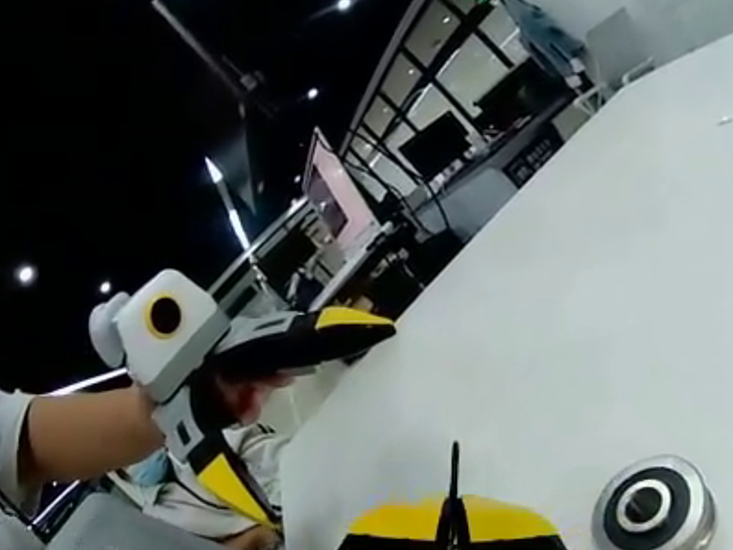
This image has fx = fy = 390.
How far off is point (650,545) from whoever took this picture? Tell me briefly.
The camera is 72 millimeters from point (650,545).
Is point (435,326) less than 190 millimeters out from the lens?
No.
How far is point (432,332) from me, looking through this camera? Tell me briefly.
Around 454 millimeters.
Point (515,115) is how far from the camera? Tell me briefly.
Roughly 2291 millimeters from the viewpoint.
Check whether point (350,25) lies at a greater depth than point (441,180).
Yes.
